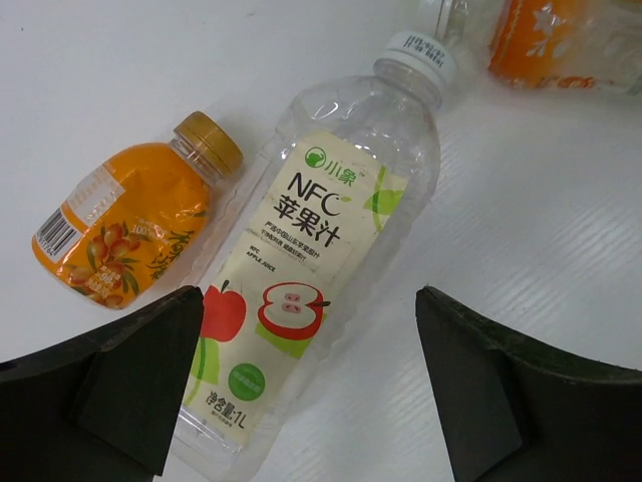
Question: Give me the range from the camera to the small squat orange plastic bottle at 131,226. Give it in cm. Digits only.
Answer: 20.6

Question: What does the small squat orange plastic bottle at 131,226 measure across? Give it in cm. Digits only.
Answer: 6.0

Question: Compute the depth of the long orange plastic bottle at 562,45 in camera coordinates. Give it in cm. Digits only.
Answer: 18.1

